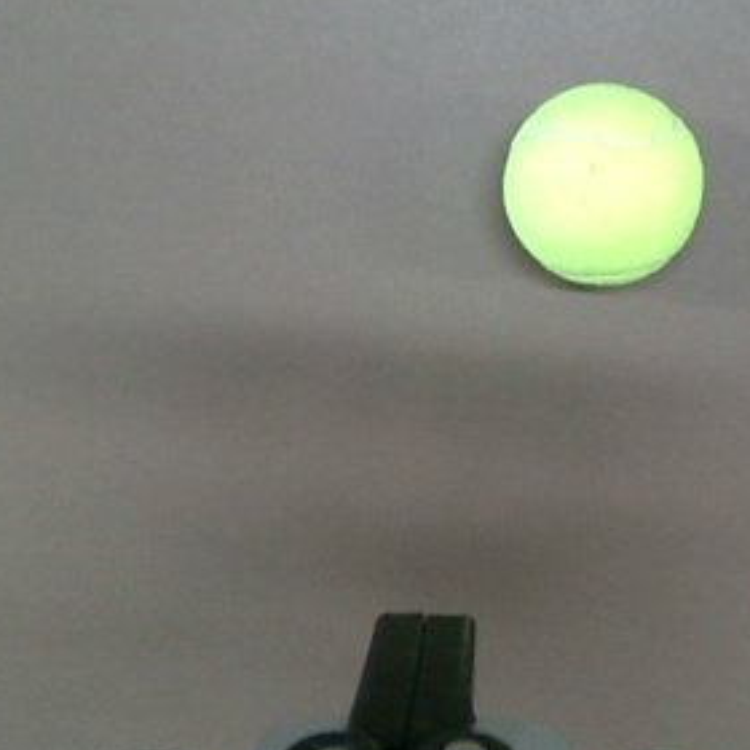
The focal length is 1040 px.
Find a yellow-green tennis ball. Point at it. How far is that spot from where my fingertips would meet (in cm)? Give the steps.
Where the fingertips would meet: pixel (422, 674), depth ~ 16.4 cm
Yellow-green tennis ball: pixel (601, 175), depth ~ 32.5 cm
Forward = object depth - fingertip depth = 32.5 - 16.4 = 16.1 cm
Right of the fingertips ~ 4.6 cm
Down from the fingertips ~ -9.6 cm
Straight-line distance = sqrt(forward**2 + right**2 + down**2) = sqrt(16.1**2 + 4.6**2 + (-9.6)**2) = 19.3 cm
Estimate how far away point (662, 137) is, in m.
0.327
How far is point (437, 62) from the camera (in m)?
0.368
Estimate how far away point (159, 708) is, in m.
0.401
